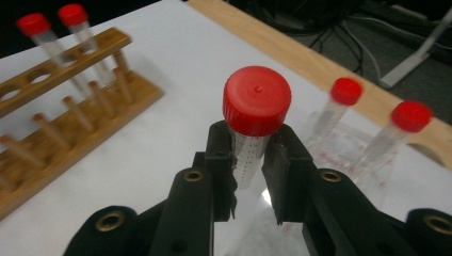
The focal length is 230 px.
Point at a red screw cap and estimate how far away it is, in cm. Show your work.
Position in the image: (345, 92)
Edge pixels: (333, 85), (358, 97)
Span in the image = sqrt((358 - 333)^2 + (97 - 85)^2) = 28 px
Actual span: about 1.9 cm
Depth = focal length * actual span / span in the image = 230 * 1.9 / 28 = 15.6 cm
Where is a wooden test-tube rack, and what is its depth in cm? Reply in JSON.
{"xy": [38, 157], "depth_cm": 24.3}
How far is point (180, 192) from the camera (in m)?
0.06
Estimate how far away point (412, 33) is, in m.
1.50
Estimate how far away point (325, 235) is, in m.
0.07
